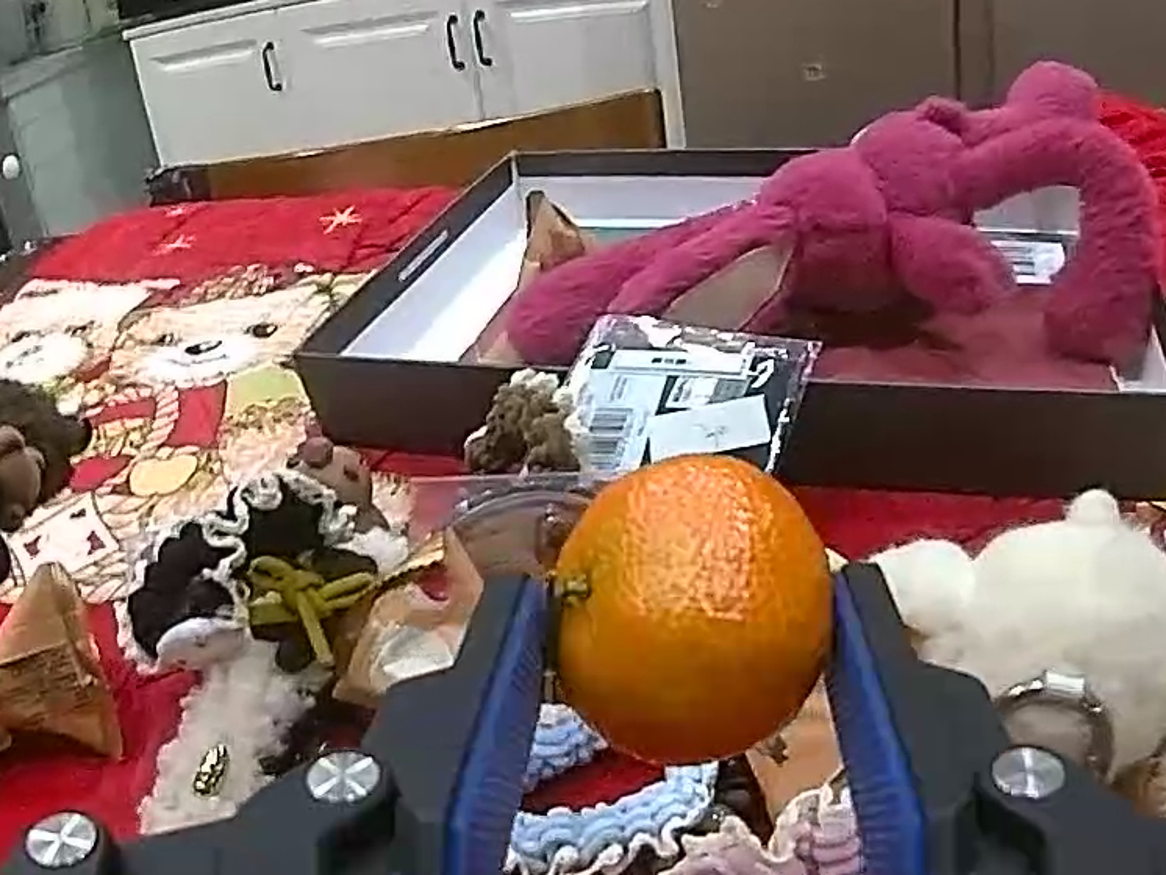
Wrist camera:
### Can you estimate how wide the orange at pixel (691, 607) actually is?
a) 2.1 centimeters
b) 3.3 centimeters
b) 3.3 centimeters

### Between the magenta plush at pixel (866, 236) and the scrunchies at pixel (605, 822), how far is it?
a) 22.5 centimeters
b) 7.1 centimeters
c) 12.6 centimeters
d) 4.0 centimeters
a) 22.5 centimeters

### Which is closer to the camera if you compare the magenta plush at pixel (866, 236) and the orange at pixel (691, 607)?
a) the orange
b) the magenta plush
a) the orange

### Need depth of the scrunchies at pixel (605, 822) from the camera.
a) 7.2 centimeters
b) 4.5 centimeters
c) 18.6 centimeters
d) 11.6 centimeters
c) 18.6 centimeters

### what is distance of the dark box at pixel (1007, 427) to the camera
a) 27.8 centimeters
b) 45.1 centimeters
a) 27.8 centimeters

